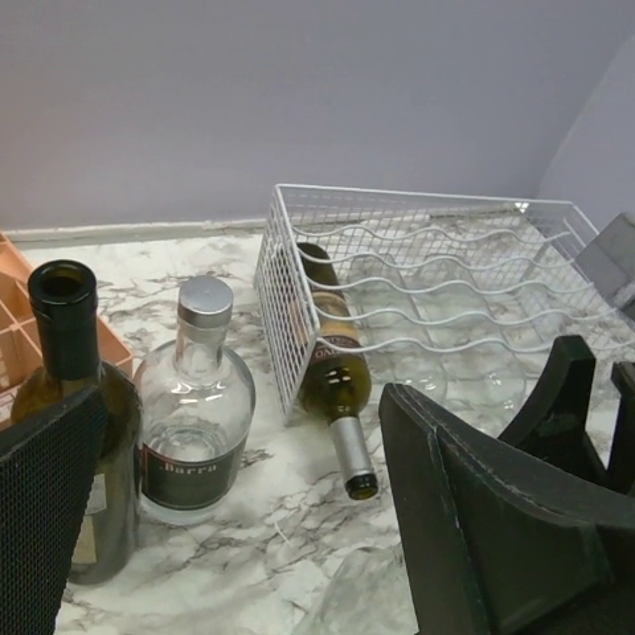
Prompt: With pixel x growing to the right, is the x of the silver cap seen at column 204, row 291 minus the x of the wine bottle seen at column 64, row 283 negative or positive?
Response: positive

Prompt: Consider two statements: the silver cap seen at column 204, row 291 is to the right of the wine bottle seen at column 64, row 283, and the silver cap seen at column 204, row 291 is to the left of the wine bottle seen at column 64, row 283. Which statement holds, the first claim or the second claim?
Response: the first claim

